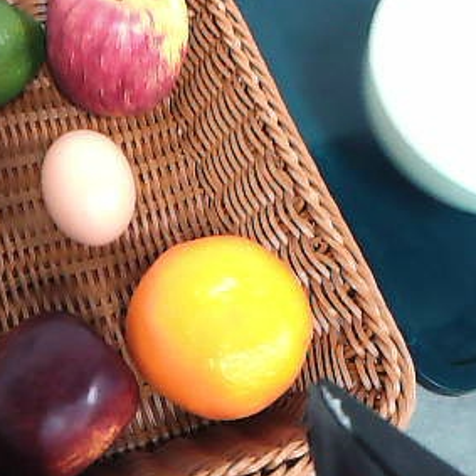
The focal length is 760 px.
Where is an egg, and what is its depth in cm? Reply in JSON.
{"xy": [86, 177], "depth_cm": 34.8}
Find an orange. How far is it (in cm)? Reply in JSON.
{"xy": [221, 317], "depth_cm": 30.1}
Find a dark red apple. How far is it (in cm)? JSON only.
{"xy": [52, 396], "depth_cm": 28.3}
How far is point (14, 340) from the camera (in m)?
0.298
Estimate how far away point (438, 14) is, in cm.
40.4
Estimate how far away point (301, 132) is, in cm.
42.6
